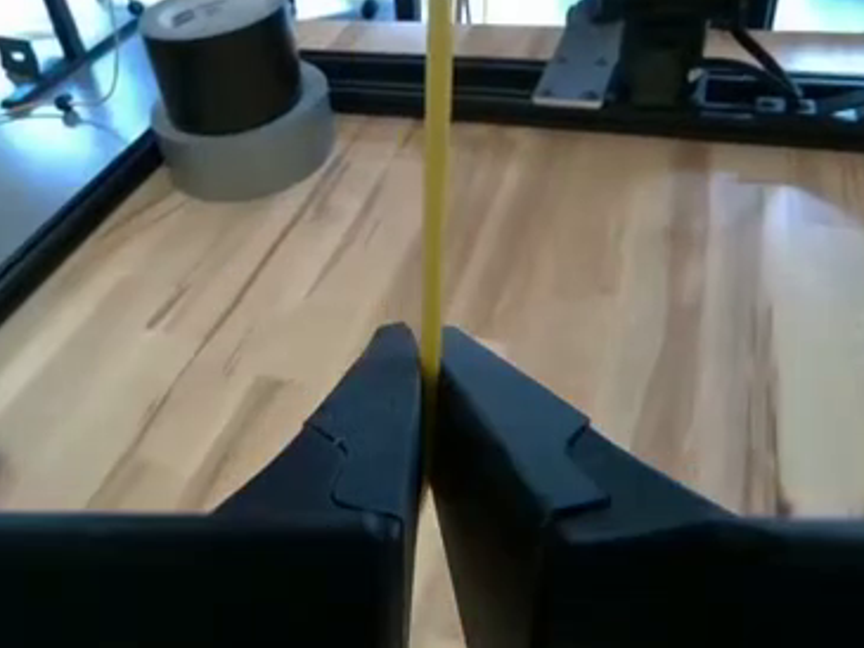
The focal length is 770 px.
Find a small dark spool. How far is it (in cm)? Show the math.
Position in the image: (218, 34)
Edges: (157, 75), (295, 41)
Size in the image = sqrt((295 - 157)**2 + (75 - 41)**2) = 142 px
Actual size ~ 8.8 cm
Distance from the camera = focal length * actual size / size in the image = 770 * 8.8 / 142 = 47.7 cm
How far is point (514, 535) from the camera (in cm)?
6.4
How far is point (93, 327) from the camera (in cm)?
41.2
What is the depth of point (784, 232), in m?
0.377
